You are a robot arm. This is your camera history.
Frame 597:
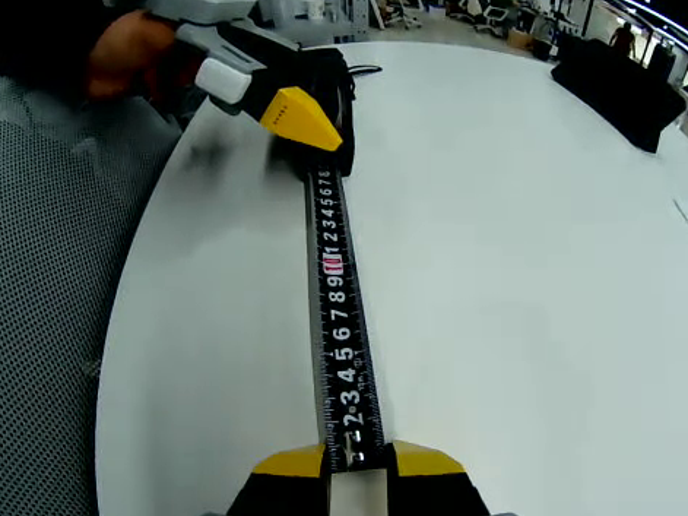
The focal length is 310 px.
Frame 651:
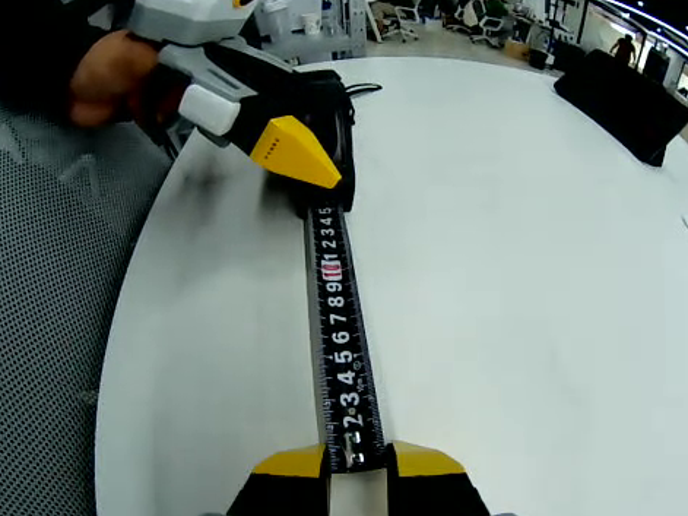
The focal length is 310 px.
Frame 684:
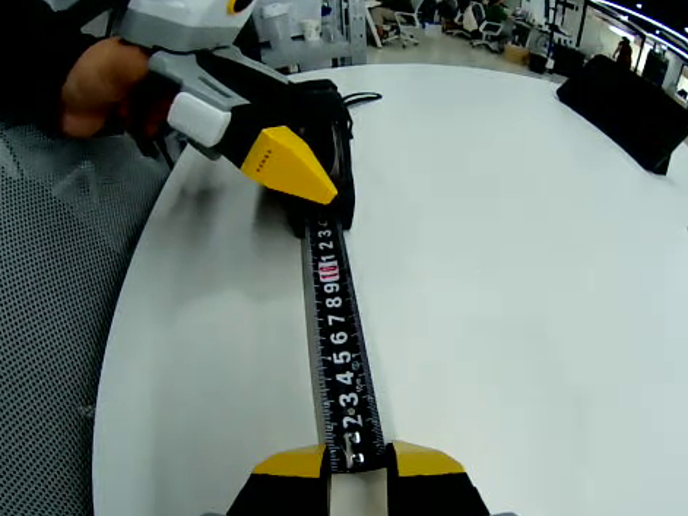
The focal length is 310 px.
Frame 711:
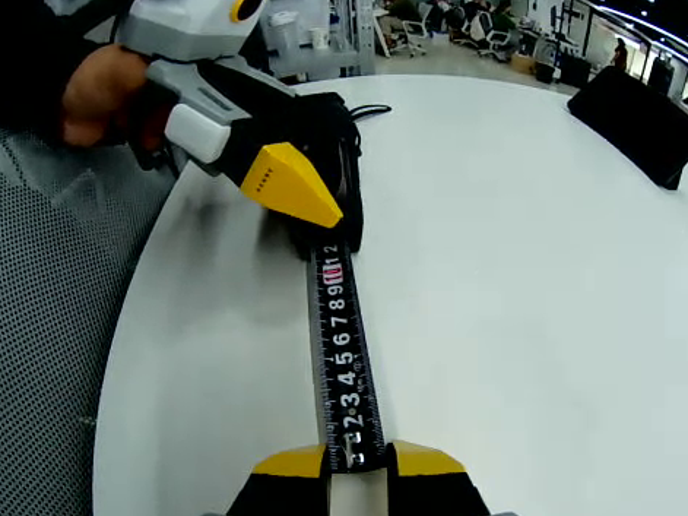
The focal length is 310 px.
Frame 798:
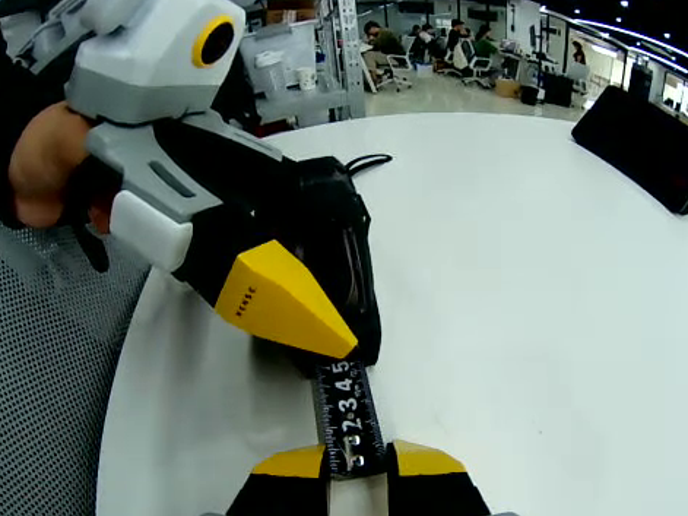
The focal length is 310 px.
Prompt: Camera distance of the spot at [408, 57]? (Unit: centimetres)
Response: around 370.3 cm

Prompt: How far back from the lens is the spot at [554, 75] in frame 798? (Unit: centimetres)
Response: around 310.3 cm

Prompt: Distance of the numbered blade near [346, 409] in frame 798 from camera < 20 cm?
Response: yep

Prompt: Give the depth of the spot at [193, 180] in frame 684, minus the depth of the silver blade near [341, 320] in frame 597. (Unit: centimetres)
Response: 13.1 cm

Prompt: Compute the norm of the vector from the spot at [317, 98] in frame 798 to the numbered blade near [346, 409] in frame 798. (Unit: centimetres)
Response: around 94.2 cm

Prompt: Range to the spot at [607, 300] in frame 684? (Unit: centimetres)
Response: around 15.1 cm

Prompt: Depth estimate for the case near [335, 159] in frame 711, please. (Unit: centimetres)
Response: around 15.7 cm

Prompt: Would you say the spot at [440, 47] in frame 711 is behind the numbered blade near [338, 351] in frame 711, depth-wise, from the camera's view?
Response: yep

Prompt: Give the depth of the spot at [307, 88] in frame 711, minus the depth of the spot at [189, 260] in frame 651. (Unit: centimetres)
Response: 25.3 cm

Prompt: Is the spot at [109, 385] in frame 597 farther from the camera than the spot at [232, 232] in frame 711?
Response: nope

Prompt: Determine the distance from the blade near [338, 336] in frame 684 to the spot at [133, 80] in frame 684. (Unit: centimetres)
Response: around 18.7 cm

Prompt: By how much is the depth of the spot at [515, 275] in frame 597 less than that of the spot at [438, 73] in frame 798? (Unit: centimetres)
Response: 417.1 cm

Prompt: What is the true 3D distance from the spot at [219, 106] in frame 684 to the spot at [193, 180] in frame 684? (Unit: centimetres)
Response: around 15.7 cm

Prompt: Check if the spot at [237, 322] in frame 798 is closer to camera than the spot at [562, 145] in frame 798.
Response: yep

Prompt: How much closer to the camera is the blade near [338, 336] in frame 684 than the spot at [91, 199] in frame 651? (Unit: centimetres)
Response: 6.1 cm

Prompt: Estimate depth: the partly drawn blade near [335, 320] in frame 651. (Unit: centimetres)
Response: around 13.8 cm

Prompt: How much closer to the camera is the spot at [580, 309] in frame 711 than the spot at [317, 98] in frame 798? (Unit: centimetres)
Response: 71.7 cm

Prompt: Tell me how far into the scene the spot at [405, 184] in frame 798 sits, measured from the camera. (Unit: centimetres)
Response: around 28.2 cm

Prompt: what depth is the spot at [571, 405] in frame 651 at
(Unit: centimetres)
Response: around 11.5 cm

